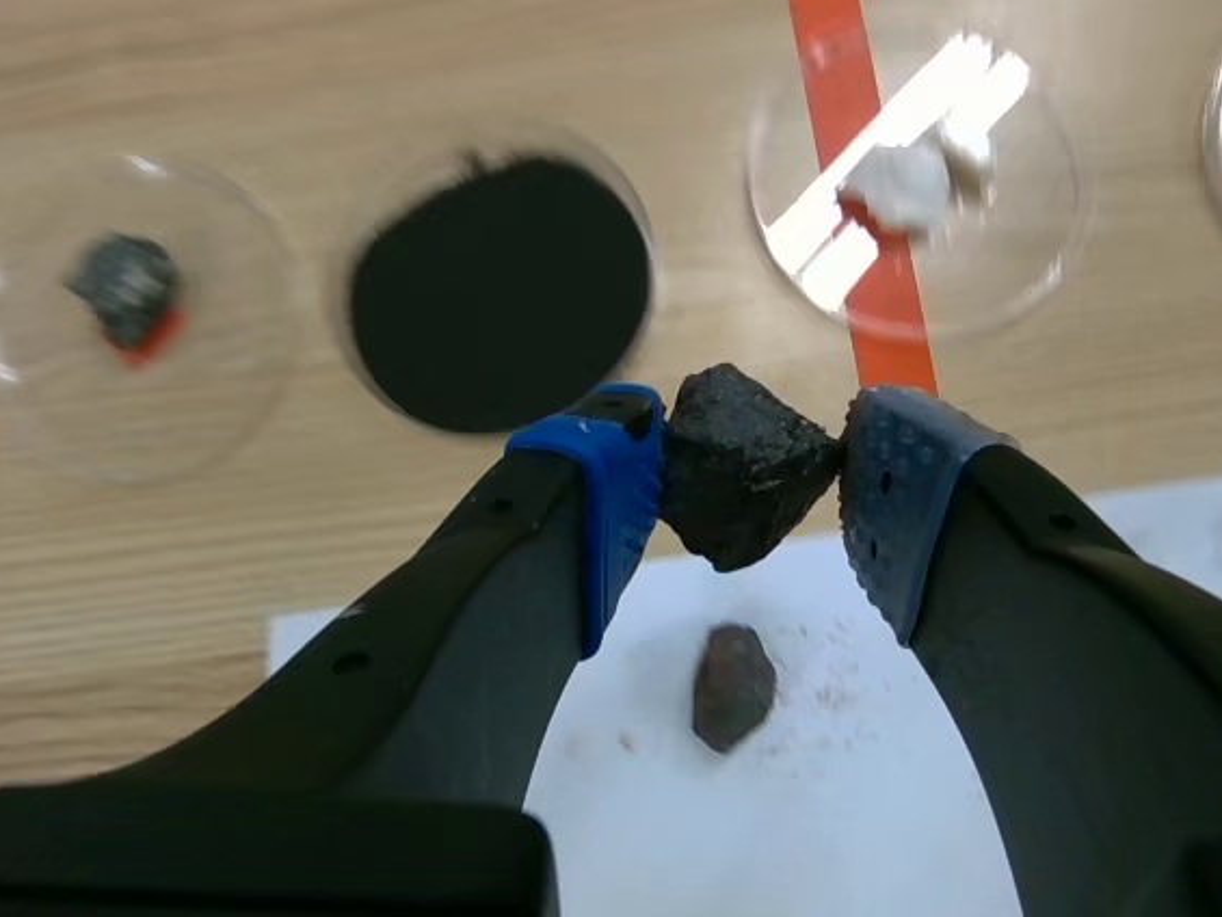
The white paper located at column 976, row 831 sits twenty-one centimetres from the camera.
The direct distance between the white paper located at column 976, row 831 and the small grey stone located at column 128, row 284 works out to twenty-five centimetres.
